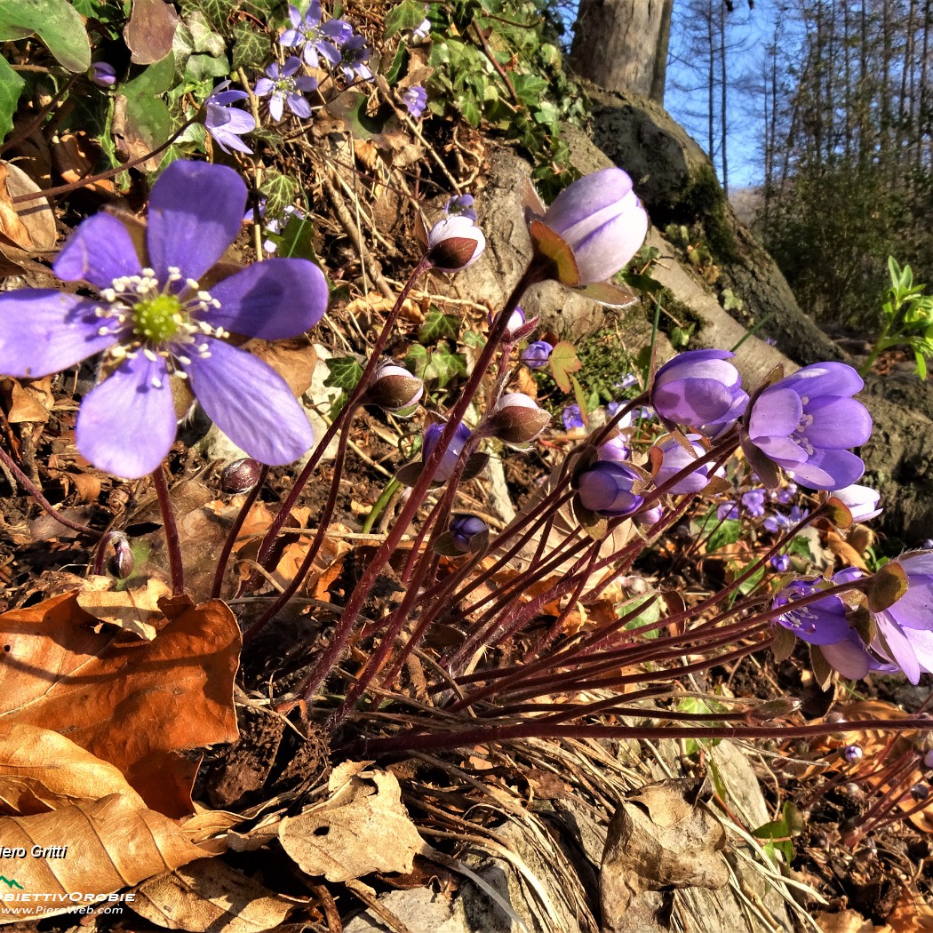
Of the two, the spot at x=581, y=797 and the flower petal at pixel x=37, y=332, which one is farther back? Answer: the spot at x=581, y=797
The brown dried leaf at pixel x=27, y=773 is less than 20 cm from camera, true? (yes/no) Answer: yes
The brown dried leaf at pixel x=27, y=773 and the flower petal at pixel x=37, y=332: distance? Answer: 4.8 cm
Is the separation between the large dry beech leaf at pixel x=354, y=827 and the camera under 8 cm? (yes/no) Answer: no
Which has the larger depth value, the spot at x=166, y=345 or the spot at x=317, y=623? Answer: the spot at x=317, y=623
what is distance of the spot at x=930, y=574 to the camera Answer: 11.5 cm
